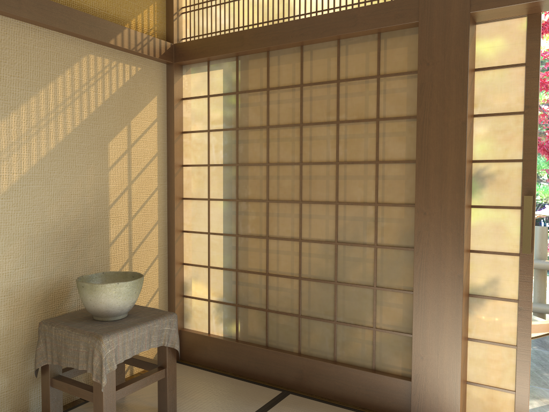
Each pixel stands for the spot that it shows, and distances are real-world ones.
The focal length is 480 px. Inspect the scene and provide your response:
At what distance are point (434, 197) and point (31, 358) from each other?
242 cm

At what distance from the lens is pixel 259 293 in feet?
10.8

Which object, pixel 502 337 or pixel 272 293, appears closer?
pixel 502 337

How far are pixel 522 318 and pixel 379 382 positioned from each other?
0.87 meters

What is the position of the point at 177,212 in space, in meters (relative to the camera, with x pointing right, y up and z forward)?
(-0.73, -0.05, 3.58)

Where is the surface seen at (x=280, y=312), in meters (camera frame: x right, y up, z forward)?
(0.04, -0.72, 3.20)

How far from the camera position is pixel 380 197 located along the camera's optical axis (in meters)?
2.81

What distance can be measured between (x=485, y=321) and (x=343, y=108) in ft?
4.83

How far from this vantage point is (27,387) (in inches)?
106

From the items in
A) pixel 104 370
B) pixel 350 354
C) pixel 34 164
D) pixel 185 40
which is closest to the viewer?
pixel 104 370

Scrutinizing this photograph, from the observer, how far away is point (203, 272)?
355cm

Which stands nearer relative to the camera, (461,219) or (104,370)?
(104,370)

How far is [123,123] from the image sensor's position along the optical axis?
3.21 metres

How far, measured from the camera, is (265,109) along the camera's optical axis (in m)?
3.20

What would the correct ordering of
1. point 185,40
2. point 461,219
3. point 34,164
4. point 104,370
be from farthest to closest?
point 185,40
point 34,164
point 461,219
point 104,370

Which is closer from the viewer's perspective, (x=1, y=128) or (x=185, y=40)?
(x=1, y=128)

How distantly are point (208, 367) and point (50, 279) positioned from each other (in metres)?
1.33

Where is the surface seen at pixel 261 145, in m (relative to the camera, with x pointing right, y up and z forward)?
(-0.09, 0.41, 3.23)

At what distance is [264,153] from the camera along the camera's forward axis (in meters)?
3.22

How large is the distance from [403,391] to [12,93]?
274cm

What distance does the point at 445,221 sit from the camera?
2531mm

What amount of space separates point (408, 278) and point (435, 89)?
41.8 inches

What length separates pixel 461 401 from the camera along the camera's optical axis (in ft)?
8.40
